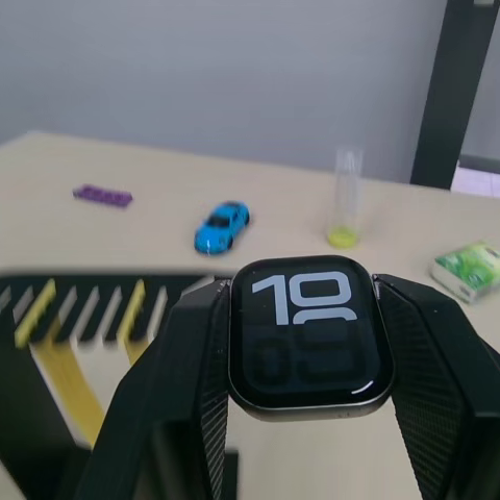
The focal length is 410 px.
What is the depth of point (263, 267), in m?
0.10
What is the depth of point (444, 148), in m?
0.76
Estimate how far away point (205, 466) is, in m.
0.06
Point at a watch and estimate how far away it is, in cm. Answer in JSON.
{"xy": [309, 356], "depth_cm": 8.7}
